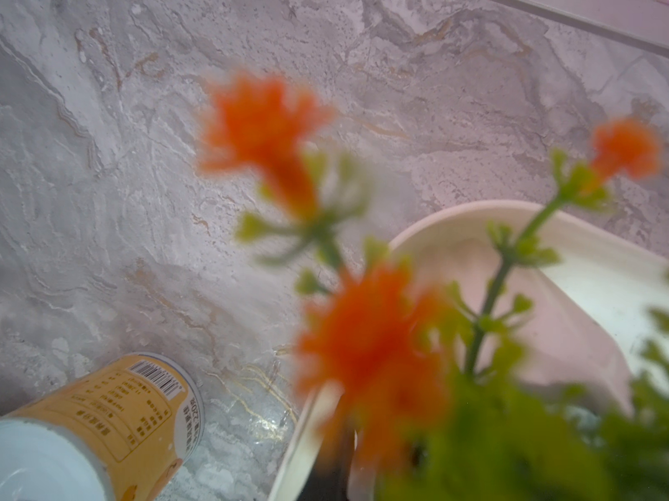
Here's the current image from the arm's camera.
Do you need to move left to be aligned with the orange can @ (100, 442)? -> yes
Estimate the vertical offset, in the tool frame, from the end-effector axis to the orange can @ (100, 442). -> 0.035 metres down
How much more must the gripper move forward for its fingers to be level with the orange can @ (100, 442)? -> about 0.008 metres
